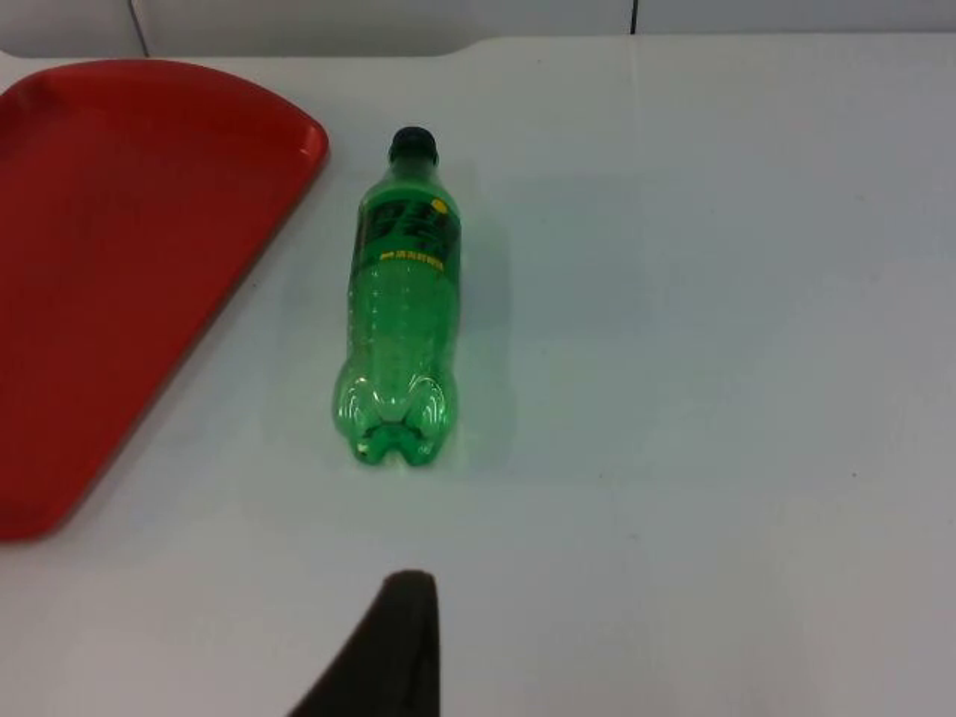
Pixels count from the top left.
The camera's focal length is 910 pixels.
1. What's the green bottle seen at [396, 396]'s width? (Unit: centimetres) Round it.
~6 centimetres
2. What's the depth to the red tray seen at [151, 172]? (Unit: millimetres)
~628 millimetres
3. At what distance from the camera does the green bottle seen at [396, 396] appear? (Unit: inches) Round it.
~17 inches
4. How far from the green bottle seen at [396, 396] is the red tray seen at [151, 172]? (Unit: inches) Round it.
~12 inches
